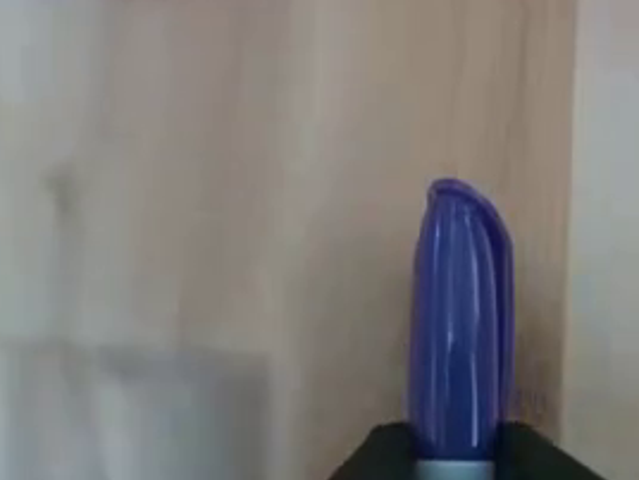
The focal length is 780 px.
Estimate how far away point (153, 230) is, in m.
0.118
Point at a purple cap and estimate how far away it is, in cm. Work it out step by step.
Position in the image: (463, 259)
Endpoints: (456, 457), (469, 187)
Apparent size = sqrt((469 - 456)^2 + (457 - 187)^2) = 270 px
Real size ≈ 3.4 cm
Depth = focal length * real size / apparent size = 780 * 3.4 / 270 = 9.8 cm
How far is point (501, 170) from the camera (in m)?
0.124
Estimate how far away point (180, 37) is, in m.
0.124
